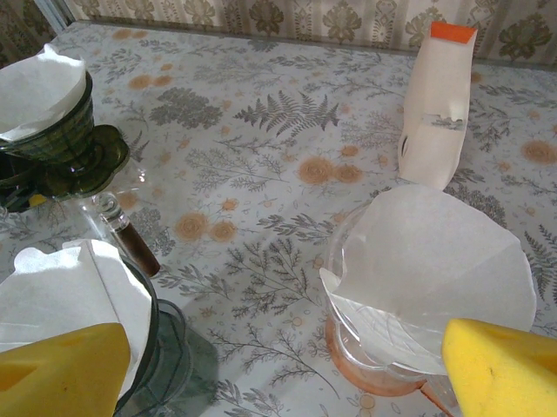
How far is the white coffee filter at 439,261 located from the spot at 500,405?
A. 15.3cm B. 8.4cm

A

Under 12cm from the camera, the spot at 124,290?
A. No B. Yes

A

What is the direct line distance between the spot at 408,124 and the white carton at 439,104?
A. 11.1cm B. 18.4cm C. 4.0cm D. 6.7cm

C

